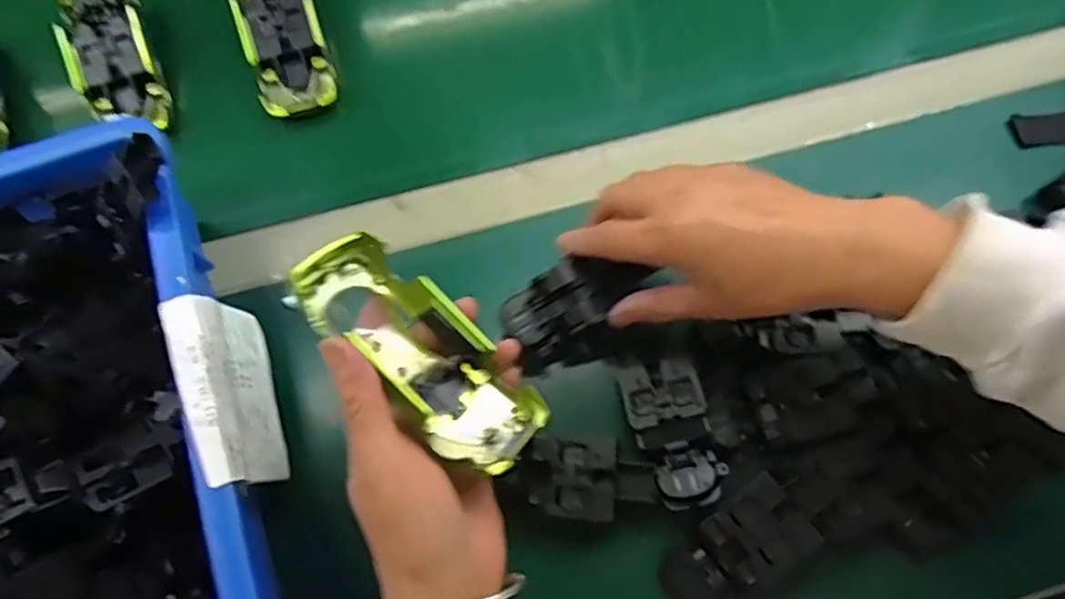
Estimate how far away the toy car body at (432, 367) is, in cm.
31.0
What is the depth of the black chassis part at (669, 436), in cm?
36.1
